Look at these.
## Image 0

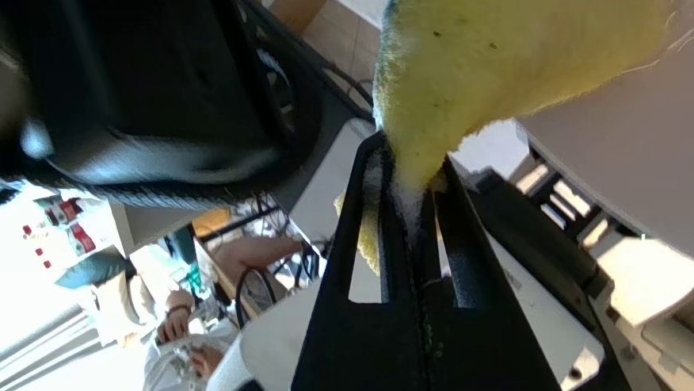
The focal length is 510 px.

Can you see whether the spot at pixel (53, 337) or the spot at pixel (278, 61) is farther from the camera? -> spot at pixel (53, 337)
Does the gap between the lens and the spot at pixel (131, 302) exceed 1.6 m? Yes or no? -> Yes.
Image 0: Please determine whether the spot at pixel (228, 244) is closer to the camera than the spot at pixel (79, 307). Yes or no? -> Yes.
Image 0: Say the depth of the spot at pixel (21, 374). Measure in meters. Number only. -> 3.50
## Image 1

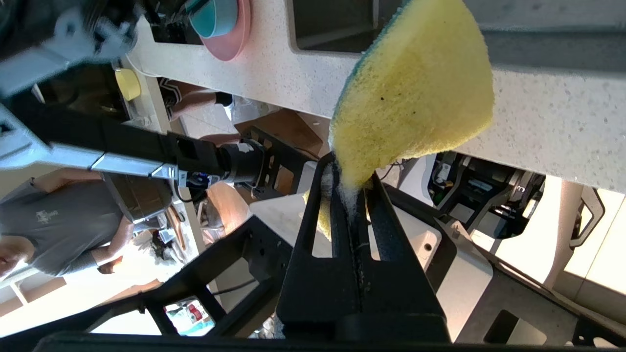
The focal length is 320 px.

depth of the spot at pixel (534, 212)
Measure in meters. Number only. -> 0.95
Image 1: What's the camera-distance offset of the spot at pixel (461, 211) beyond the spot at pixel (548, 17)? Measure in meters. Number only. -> 0.61
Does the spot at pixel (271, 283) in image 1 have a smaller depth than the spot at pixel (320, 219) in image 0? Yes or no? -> Yes.
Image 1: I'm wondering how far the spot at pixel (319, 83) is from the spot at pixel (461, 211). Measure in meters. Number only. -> 0.75
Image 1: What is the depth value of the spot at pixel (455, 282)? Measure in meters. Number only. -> 0.45
